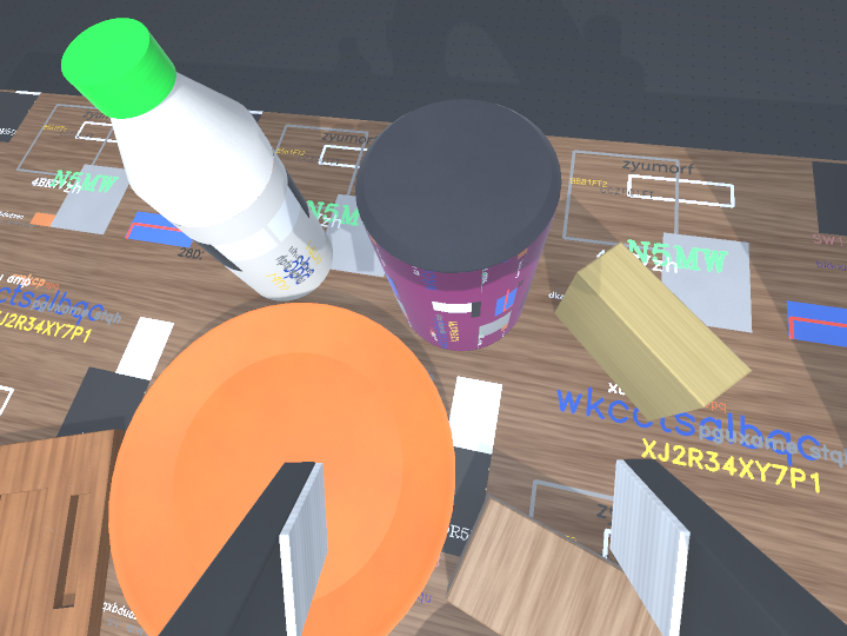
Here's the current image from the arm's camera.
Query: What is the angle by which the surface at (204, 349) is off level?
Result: 22°
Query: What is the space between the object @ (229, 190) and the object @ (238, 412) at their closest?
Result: 7 millimetres
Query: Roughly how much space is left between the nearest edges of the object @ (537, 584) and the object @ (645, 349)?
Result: 69 millimetres
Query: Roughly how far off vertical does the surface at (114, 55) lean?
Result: 90°
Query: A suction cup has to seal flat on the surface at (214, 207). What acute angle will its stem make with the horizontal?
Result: 0°
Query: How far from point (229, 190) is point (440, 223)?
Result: 91 millimetres
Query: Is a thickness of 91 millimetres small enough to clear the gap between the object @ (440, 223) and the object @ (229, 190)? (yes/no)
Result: no
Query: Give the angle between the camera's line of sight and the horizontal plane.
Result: 70°
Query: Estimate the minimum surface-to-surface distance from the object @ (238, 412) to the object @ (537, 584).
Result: 9 millimetres
